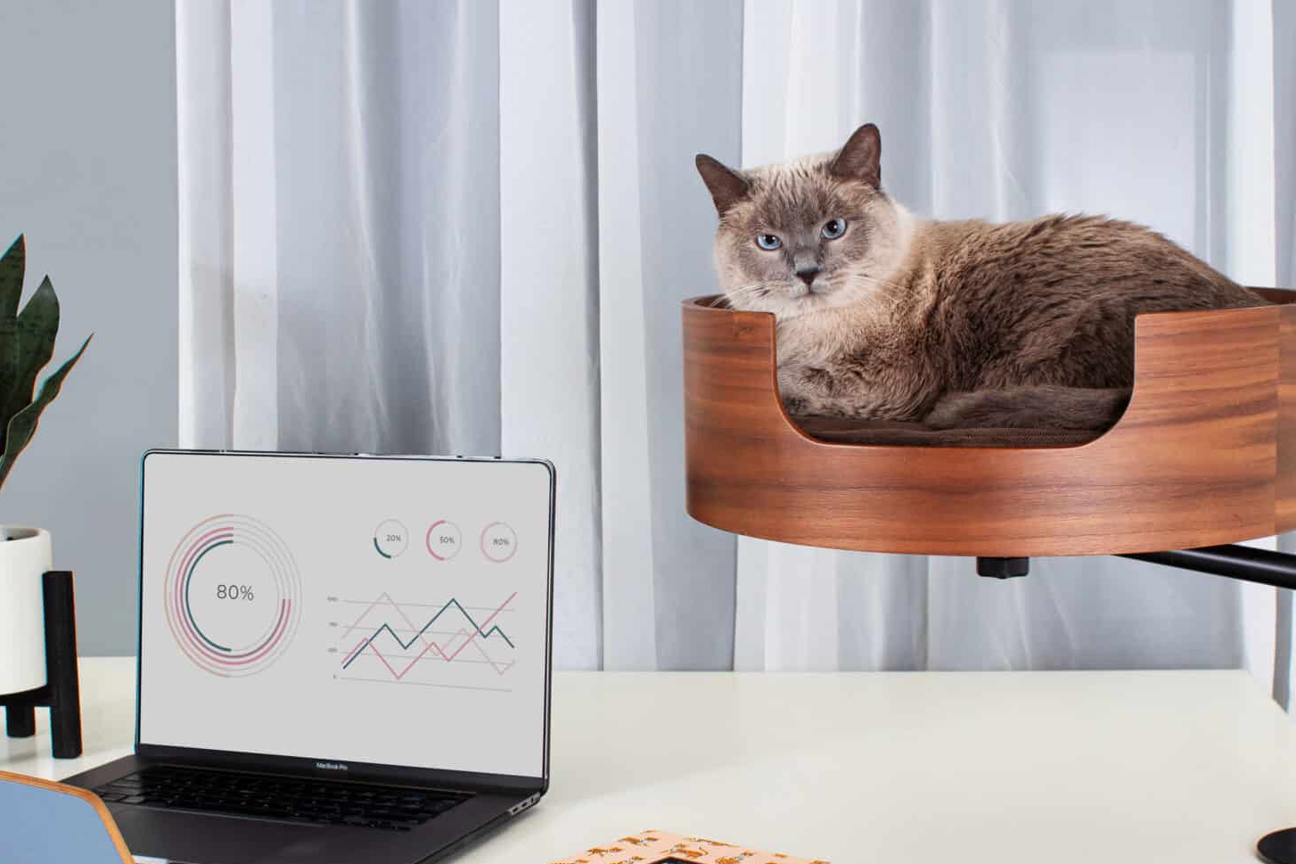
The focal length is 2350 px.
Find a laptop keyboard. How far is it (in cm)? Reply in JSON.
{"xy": [279, 795], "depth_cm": 173.2}
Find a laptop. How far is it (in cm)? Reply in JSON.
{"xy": [333, 662], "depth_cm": 179.2}
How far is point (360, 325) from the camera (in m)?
2.163
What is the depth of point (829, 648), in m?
2.135
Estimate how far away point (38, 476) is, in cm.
227.9
